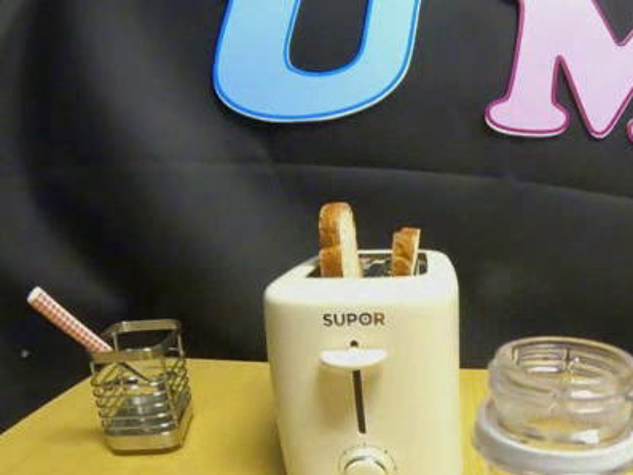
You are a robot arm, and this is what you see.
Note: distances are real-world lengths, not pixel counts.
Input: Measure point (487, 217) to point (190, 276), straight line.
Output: 15.2 inches
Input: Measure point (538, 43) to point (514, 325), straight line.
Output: 17.1 inches
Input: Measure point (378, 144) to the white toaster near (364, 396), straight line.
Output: 17.1 inches
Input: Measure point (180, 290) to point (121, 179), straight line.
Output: 7.7 inches
